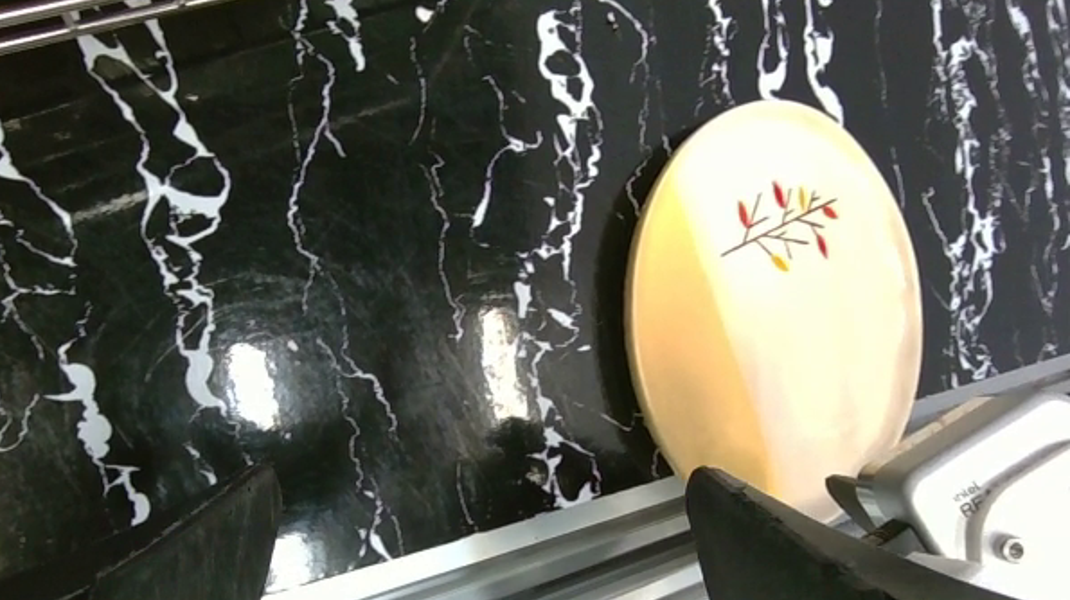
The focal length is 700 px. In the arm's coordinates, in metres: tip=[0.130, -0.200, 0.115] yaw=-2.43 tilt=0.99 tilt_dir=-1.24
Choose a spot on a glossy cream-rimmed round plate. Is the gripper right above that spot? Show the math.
Glossy cream-rimmed round plate: at (775, 304)
Spot straight below the gripper: (334, 457)
Offset right in the image ≈ 0.214 m
Offset up in the image ≈ 0.072 m
Image right, in the arm's axes = (cos(yaw), sin(yaw)) = (cos(-2.43), sin(-2.43)) = (-0.757, -0.653)
Image up, in the arm's axes = (-sin(yaw), cos(yaw)) = (0.653, -0.757)
Move = offset right · image right + offset up · image up = 0.214 · (-0.757, -0.653) + 0.072 · (0.653, -0.757) = (-0.115, -0.194) m
New position = tip + move = (0.130, -0.200) + (-0.115, -0.194) = (0.015, -0.394) m
Length of the move = √((-0.115)² + (-0.194)²) = 0.226 m
Lined up (within 0.02 m)? 0.226 ≥ 0.02, so no
